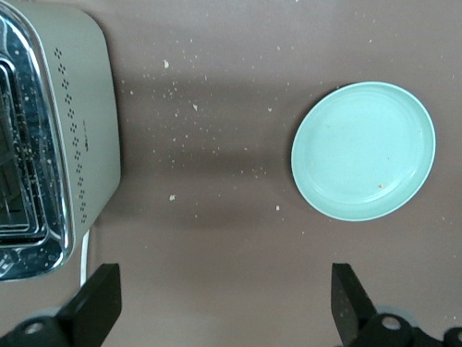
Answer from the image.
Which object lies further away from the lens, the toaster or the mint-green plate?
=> mint-green plate
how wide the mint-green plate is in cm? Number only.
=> 20.2
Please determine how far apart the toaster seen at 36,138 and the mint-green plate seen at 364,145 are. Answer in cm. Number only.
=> 39.4
